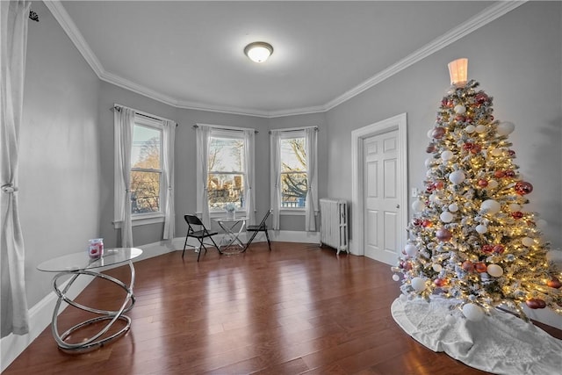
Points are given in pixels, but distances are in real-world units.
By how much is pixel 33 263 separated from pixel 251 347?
1.86 m

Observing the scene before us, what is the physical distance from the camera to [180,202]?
4.64 metres

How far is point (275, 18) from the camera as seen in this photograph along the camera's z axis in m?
2.42

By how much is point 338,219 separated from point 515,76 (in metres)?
2.80

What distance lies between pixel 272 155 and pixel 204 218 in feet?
6.19

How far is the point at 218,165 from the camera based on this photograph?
5004 mm

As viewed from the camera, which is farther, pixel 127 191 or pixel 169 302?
pixel 127 191

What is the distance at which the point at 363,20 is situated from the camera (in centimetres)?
248

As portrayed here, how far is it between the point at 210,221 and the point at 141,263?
1366 millimetres

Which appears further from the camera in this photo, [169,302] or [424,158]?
[424,158]

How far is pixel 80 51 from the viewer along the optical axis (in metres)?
2.81

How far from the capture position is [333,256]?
418 cm

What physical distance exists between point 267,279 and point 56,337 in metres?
1.97

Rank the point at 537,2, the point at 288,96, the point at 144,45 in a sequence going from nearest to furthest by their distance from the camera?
the point at 537,2
the point at 144,45
the point at 288,96

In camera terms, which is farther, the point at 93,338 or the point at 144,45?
the point at 144,45

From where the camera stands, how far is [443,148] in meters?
2.09

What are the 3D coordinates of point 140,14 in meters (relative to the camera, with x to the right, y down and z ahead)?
(-1.35, -1.66, 2.37)

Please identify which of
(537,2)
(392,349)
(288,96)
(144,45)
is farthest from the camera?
(288,96)

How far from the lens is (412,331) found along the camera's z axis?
1.92 m

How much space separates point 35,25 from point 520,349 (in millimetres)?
4383

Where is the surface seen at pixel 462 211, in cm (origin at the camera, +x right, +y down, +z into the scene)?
(142, 19, 192)

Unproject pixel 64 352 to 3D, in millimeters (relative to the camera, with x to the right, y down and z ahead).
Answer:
(-1523, 1162, 1735)

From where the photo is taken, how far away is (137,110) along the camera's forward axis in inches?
156
